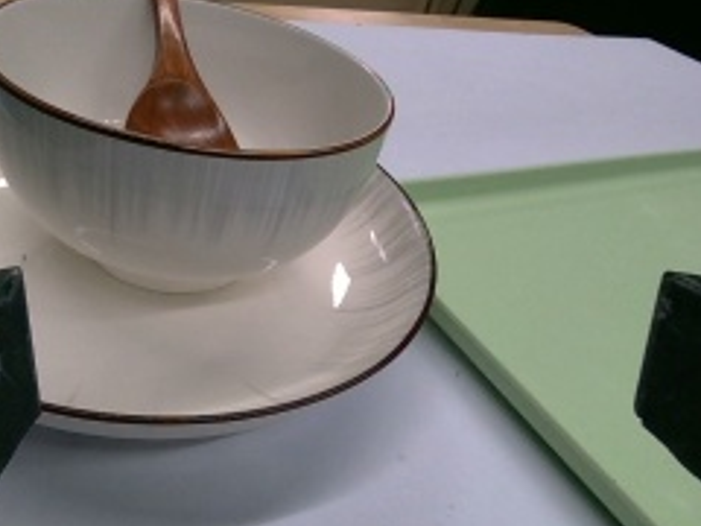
Query: Which of point [351, 308] or point [509, 244] is the shorter distance from the camera?
Result: Point [351, 308], by the look of it.
Query: how far away is point [45, 433] from point [492, 486]
Result: Around 12.3 centimetres, point to point.
Query: Distance of point [427, 299] relative to point [351, 308]?
Result: About 2.9 centimetres, straight-line.
Query: Based on this photo, what's the distance between point [626, 115] and point [509, 244]?
Result: ~26.6 centimetres
Query: Which of these is closer to the viewer: point [626, 115] or point [249, 401]?
Result: It looks like point [249, 401] is nearer.
Query: Point [45, 433] vs point [427, 299], which is nearer the lens?
Result: Going with point [45, 433].
